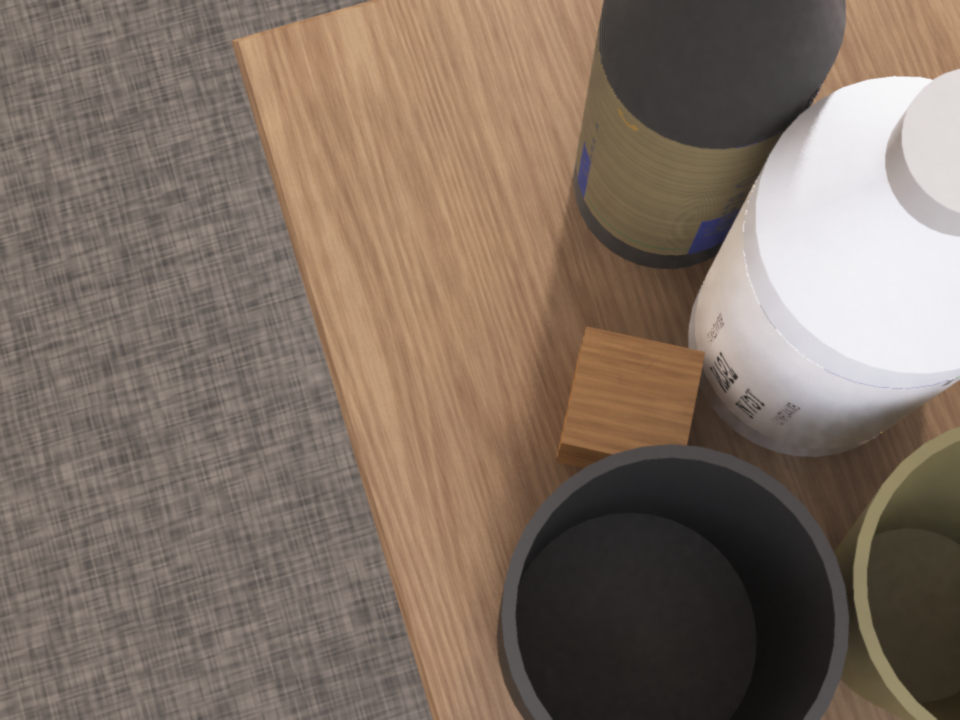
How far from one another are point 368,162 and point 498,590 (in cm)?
13.3

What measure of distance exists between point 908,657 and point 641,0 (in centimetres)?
20.6

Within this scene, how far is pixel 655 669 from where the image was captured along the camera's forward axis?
0.441m

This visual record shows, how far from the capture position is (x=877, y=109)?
337 millimetres

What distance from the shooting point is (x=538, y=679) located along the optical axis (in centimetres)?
44.0

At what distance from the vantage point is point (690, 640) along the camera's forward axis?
17.43 inches

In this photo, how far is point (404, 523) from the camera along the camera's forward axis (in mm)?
454

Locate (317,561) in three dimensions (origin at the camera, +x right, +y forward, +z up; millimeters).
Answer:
(-126, 1230, -156)

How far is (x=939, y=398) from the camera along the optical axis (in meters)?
0.462

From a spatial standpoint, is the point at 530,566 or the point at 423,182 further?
the point at 423,182

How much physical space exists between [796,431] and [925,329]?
0.094 m

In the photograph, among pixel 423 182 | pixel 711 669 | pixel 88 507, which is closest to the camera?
pixel 711 669

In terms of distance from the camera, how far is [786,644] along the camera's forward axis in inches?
15.67

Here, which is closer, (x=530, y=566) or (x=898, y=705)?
(x=898, y=705)

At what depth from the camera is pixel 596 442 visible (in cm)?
42.5

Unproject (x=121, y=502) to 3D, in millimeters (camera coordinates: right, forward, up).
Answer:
(-279, 1240, -111)

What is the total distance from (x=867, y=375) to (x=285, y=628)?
92.0cm

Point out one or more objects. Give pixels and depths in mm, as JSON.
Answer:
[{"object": "cube", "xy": [628, 396], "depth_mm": 428}]
